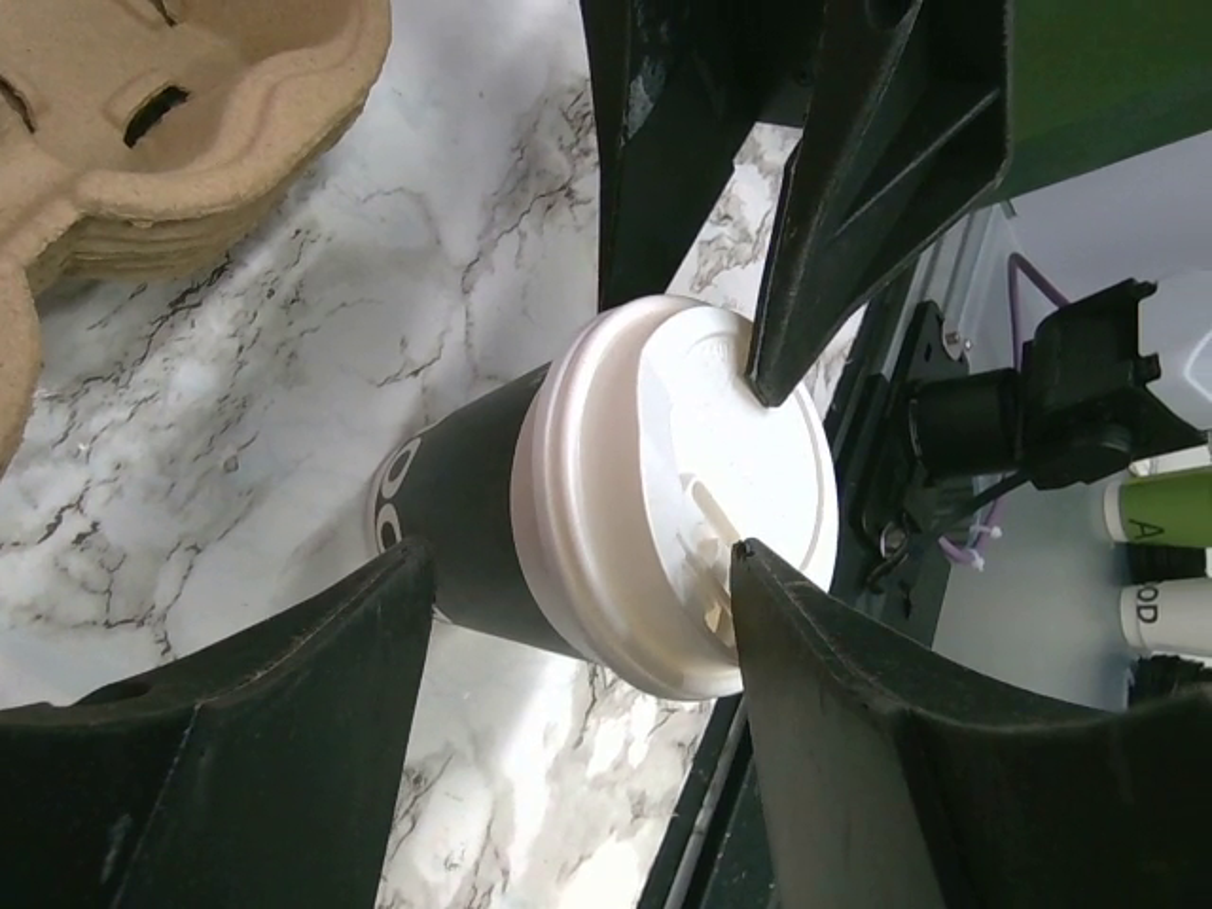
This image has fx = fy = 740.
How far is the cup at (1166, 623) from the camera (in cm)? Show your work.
Actual span ≈ 6.8 cm
Edge pixels: (1166, 582), (1166, 652)
Span in the image = 652 - 582 = 70 px
Depth = focal length · actual span / span in the image = 740 · 6.8 / 70 = 71.9 cm
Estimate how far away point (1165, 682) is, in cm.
71.9
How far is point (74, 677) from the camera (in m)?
0.172
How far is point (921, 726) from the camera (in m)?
0.058
